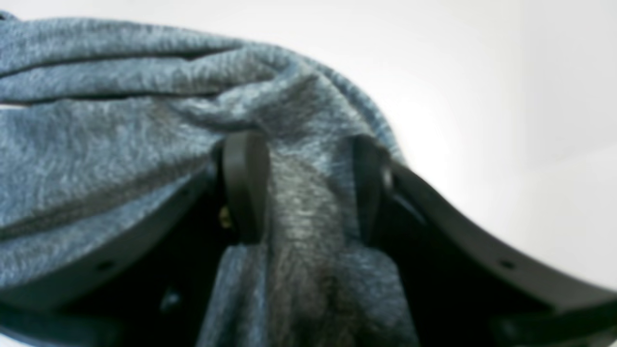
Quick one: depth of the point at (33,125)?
~11.7 centimeters.
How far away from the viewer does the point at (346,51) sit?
~14.1 centimeters.
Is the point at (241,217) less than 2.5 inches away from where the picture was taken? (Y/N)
N.
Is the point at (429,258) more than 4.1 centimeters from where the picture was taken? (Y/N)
Y.
